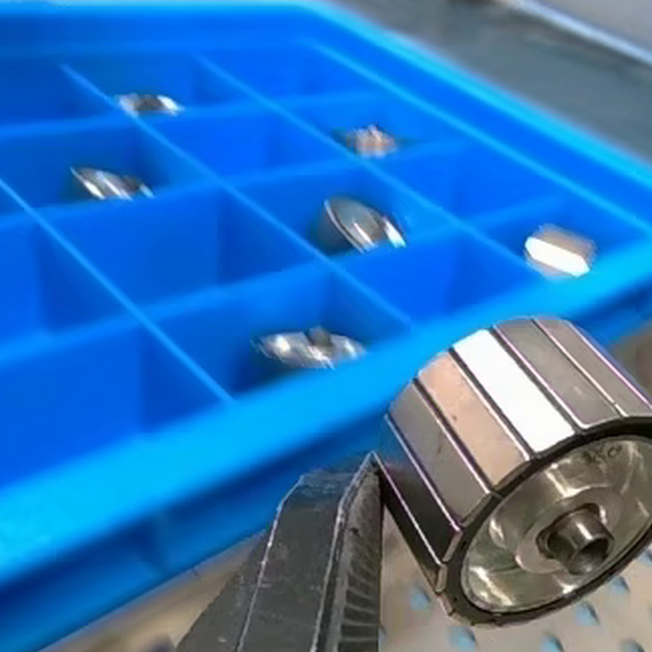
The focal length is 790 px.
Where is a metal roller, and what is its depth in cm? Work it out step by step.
Location: (534, 469)
Endpoints: (422, 569), (619, 373)
Size in the image = sqrt((619 - 422)^2 + (569 - 373)^2) = 278 px
True size: about 3.2 cm
Depth = focal length * true size / size in the image = 790 * 3.2 / 278 = 9.1 cm
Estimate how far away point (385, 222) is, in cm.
25.6
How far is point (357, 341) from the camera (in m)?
0.21
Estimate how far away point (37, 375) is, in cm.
16.0
